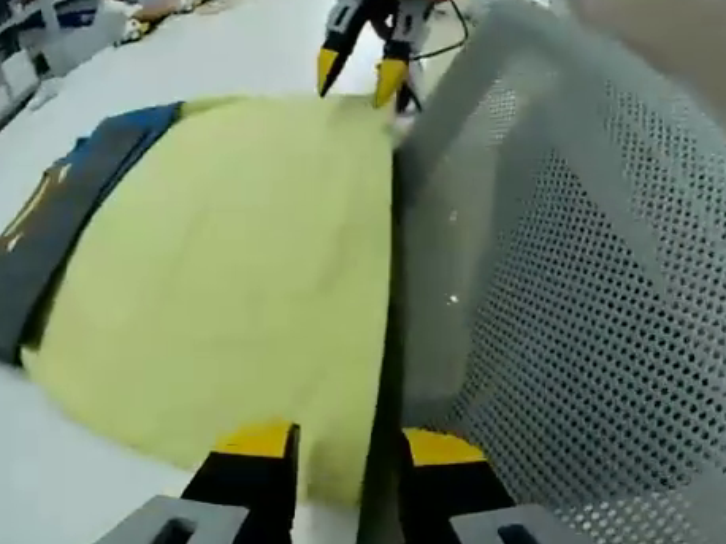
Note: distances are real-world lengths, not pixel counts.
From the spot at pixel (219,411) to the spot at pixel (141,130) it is 33.7 cm.
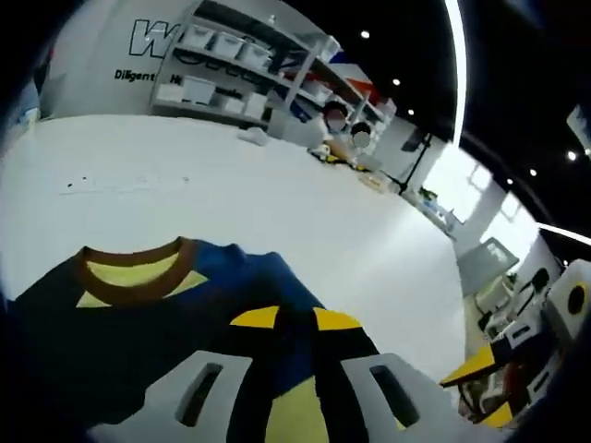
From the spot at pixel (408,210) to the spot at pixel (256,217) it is 117.3 cm.
